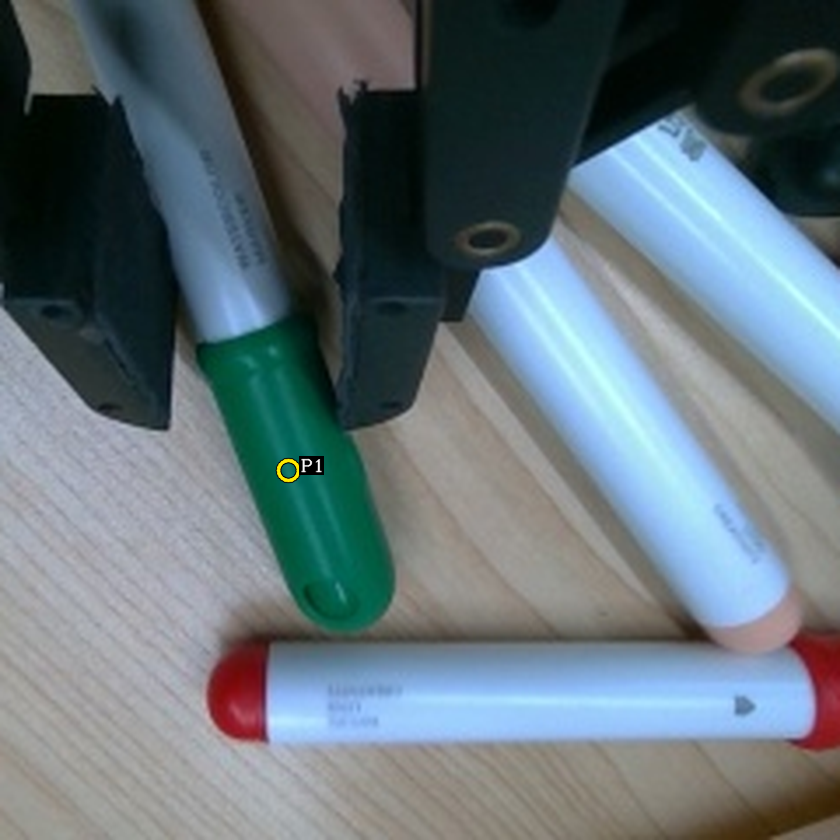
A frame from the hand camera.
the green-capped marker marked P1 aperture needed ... 1.4 centimeters.
